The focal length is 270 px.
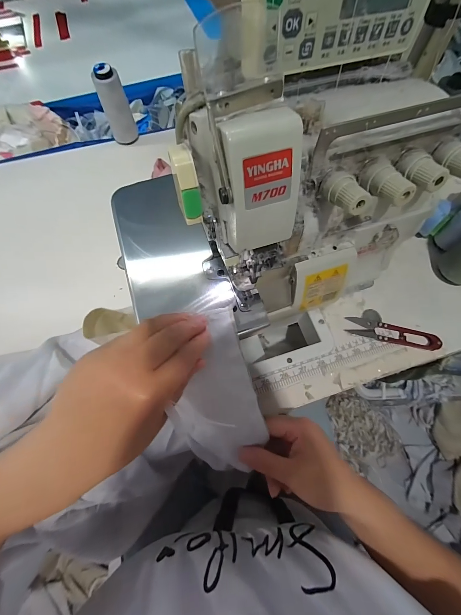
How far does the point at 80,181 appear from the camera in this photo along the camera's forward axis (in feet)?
1.894

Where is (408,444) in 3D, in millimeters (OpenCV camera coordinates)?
(679, 524, 1029)

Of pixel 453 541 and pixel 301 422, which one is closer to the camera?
pixel 301 422

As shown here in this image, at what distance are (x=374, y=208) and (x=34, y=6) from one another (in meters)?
1.140

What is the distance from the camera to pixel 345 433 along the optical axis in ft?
3.021

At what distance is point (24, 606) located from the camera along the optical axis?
31.14 inches

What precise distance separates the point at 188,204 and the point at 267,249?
0.085m

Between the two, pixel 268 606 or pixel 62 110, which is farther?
pixel 62 110

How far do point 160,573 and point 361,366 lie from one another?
0.995 feet

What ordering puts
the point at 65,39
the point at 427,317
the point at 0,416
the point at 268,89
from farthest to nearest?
the point at 65,39 → the point at 427,317 → the point at 0,416 → the point at 268,89

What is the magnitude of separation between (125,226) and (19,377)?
7.58 inches

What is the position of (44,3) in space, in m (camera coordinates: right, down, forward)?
(-0.528, -0.864, 0.767)

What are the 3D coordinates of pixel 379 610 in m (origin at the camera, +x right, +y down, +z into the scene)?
(0.117, 0.239, 0.212)

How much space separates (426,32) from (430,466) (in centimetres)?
122.2

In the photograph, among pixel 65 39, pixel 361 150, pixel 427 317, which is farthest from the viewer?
pixel 65 39

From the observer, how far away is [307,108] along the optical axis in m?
0.195

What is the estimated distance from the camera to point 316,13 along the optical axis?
0.190m

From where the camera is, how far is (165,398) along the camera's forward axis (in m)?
0.186

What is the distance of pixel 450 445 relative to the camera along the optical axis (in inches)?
38.70

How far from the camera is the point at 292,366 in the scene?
34.6cm

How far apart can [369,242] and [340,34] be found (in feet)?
0.591

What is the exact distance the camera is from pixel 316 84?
230 mm

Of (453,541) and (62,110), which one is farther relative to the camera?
(453,541)
